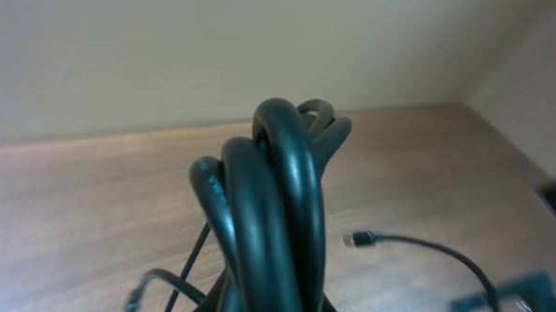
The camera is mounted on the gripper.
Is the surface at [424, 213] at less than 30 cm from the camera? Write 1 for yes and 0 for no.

0

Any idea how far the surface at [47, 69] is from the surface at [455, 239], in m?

I get 0.689 m.

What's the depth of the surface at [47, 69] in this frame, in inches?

Estimated at 15.2 in.

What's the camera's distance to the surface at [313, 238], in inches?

About 2.5 in from the camera.

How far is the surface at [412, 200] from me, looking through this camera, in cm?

58.7 cm, roughly.

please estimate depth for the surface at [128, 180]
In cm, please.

I'd say 45.4 cm.

